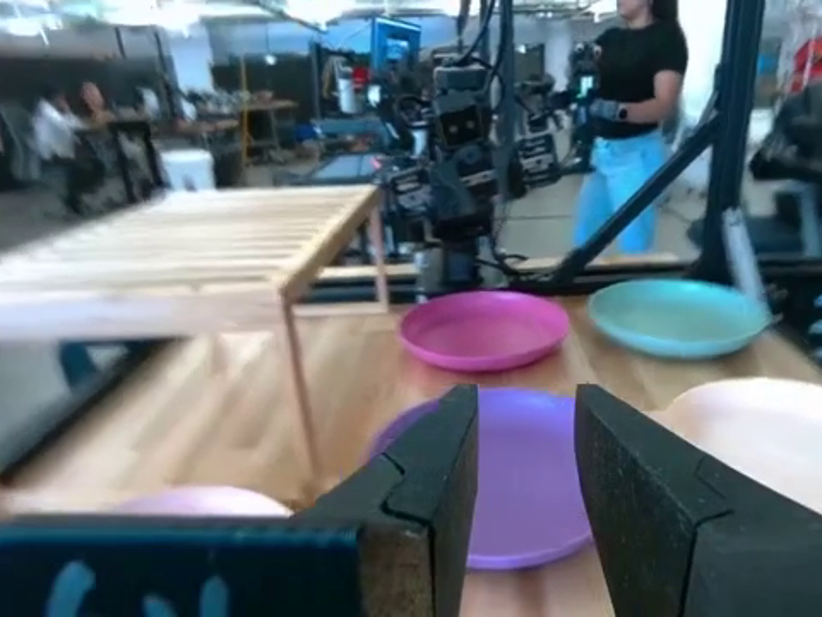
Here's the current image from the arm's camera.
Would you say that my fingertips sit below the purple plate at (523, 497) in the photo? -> no
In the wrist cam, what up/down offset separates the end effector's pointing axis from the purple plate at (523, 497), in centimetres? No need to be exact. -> down: 21 centimetres
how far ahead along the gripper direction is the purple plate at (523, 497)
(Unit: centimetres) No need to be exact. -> 24 centimetres
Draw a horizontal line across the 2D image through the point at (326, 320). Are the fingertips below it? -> yes
